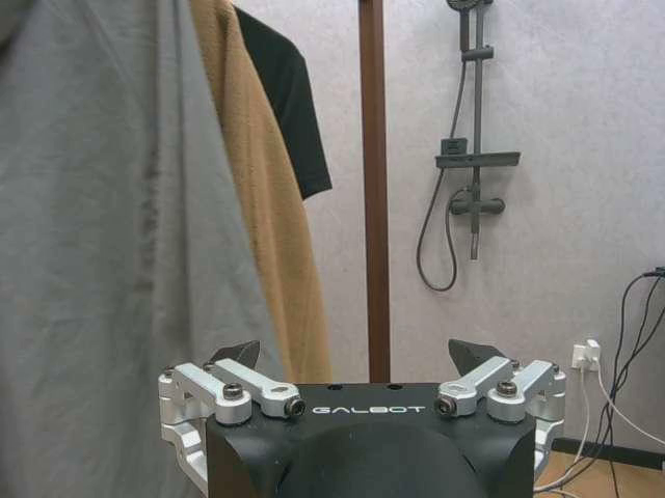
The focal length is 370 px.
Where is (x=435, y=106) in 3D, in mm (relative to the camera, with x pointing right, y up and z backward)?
(394, 503, -1261)

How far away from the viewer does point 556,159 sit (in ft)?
3.827

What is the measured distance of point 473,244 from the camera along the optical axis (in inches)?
48.31

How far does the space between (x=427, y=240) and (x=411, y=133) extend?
15.31 inches

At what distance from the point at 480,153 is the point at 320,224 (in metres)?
0.628

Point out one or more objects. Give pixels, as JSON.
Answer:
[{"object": "black garment", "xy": [283, 99]}, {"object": "dark post", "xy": [372, 187]}]

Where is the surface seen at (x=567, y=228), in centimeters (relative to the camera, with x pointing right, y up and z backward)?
(80.5, 7.1, -118.2)

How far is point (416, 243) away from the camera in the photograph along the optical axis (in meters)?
1.343

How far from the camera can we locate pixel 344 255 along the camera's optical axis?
1.437 meters

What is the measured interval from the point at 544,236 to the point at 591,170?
0.243 metres

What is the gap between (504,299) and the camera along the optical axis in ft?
4.174

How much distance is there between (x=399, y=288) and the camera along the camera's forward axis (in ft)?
4.536

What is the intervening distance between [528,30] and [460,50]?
21.6 centimetres

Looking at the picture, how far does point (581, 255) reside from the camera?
3.867 ft

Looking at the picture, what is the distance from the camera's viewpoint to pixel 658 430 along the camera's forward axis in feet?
3.862
